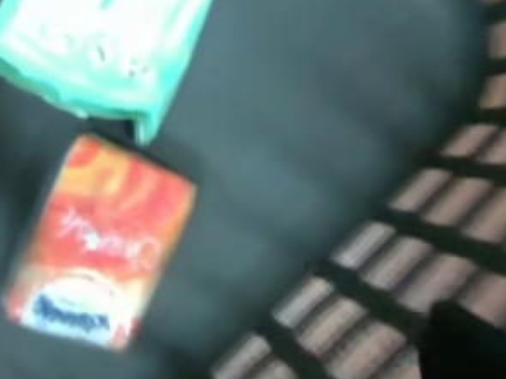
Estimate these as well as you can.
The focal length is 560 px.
Q1. open gripper how much for the orange packet at (117, 210)? Answer in a sentence.
A1. It's about 5.8 cm across.

Q2. Next: overall length of the orange packet at (117, 210). Tell me briefly.
A2. 8.5 cm.

Q3. how far away is the orange packet at (117, 210) from the camera in this shot
Tell me briefly.
A3. 24.3 cm or so.

